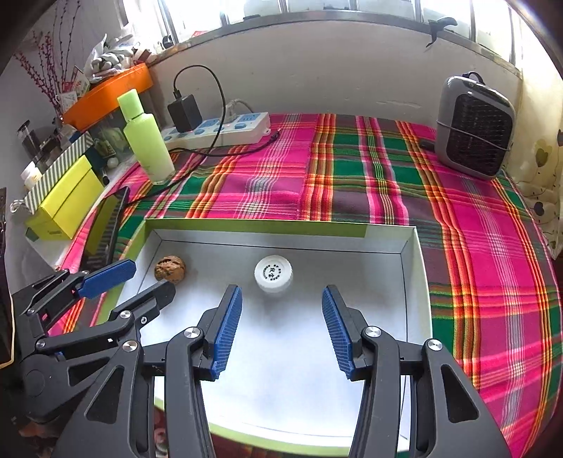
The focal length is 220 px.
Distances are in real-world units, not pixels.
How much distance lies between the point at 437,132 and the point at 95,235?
503 mm

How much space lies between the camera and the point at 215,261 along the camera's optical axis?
185mm

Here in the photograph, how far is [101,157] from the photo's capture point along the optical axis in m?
0.40

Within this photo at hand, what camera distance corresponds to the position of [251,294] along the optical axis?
0.532ft

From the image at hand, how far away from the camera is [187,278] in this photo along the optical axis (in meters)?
0.18

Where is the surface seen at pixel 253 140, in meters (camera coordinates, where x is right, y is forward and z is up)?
(-0.040, 0.309, 0.147)

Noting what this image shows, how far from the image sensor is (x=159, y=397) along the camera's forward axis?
0.368 ft

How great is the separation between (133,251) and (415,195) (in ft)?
0.97

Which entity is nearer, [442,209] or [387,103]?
[442,209]

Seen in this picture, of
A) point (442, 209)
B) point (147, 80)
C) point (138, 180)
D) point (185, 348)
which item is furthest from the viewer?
point (147, 80)

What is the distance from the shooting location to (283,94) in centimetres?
41.0

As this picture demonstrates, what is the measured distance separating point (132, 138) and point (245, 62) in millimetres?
311

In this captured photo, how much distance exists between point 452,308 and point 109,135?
0.66 m

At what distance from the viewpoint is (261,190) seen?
9.08 inches

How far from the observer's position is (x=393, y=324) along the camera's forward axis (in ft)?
0.42

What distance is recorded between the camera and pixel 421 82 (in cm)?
29.3

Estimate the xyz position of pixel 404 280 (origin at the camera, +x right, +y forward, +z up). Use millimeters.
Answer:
(96, 145, -34)

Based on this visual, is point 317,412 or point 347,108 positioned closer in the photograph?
point 317,412

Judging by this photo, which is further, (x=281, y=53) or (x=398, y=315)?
(x=281, y=53)

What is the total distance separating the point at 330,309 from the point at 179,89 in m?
0.60

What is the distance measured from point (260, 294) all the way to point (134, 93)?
0.29 meters

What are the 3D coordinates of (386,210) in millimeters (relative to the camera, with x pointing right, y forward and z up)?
(102, 189, 25)

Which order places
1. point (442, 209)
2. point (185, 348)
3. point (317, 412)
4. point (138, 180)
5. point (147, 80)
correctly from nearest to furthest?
point (185, 348) → point (317, 412) → point (442, 209) → point (138, 180) → point (147, 80)
